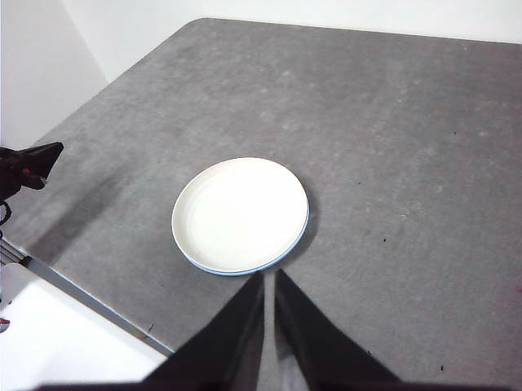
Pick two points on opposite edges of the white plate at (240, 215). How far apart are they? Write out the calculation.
True span ≈ 20.1 cm
Edge pixels: (174, 239), (304, 193)
Apparent span = √((304 − 174)² + (239 − 193)²) = 138 px
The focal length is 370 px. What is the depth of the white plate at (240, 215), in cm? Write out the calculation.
Distance from the camera = focal length × true span ÷ apparent span = 370 × 20.1 ÷ 138 = 53.9 cm
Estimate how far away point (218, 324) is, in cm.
8.7
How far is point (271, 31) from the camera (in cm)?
92.5
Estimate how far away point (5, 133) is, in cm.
128.7
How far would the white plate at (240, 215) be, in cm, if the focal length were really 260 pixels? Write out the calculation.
Distance from the camera = focal length × true span ÷ apparent span = 260 × 20.1 ÷ 138 = 37.9 cm
